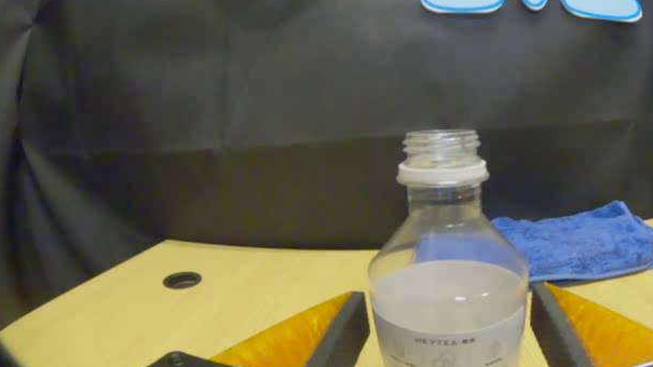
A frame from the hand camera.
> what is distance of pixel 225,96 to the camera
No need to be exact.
about 496 millimeters
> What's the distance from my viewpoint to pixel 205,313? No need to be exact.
about 371 millimeters
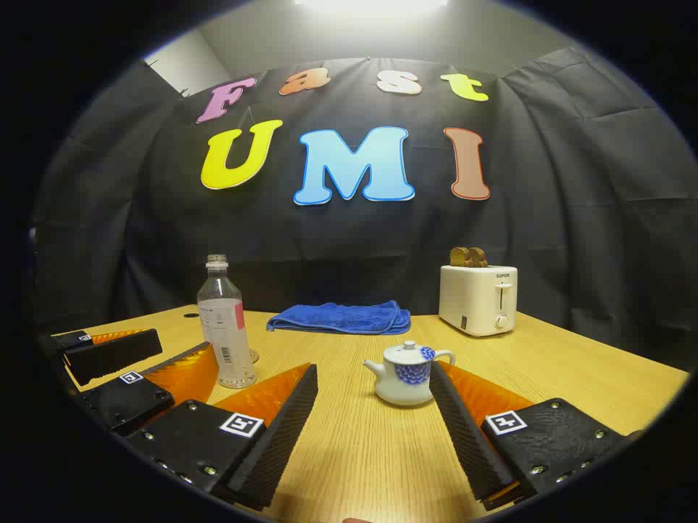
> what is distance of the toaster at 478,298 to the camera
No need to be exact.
about 399 millimeters
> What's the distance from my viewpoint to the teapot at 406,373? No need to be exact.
about 210 millimeters
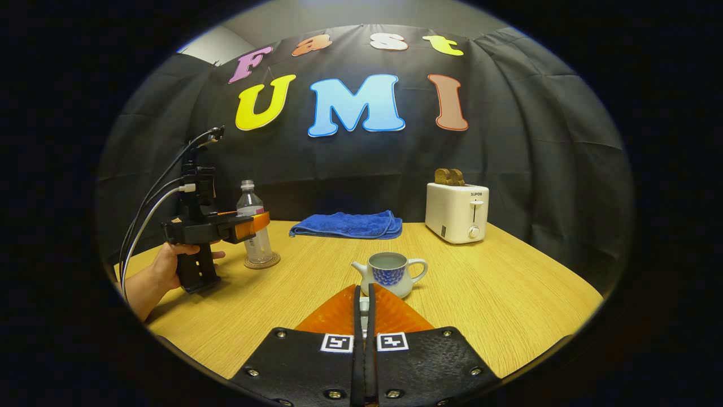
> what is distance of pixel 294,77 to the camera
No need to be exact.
about 543 millimeters
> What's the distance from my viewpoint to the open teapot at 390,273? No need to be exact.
about 214 millimeters
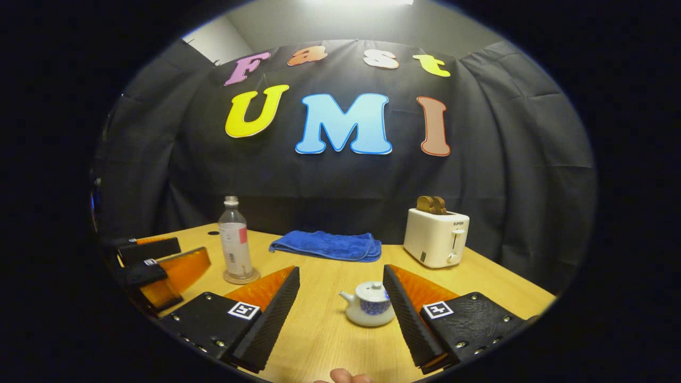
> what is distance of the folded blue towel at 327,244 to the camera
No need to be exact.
about 497 millimeters
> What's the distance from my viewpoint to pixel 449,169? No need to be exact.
about 575 millimeters
